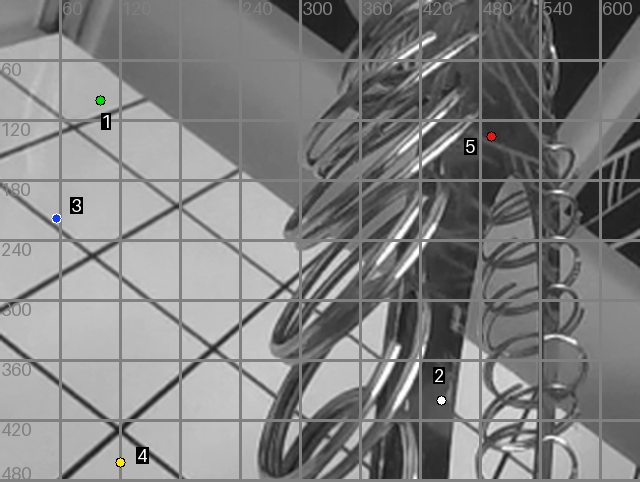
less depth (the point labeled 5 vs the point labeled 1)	The point labeled 5
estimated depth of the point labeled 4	48.3 cm
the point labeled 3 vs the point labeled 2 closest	The point labeled 2
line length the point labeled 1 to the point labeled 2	69.2 cm
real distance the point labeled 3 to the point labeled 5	54.5 cm
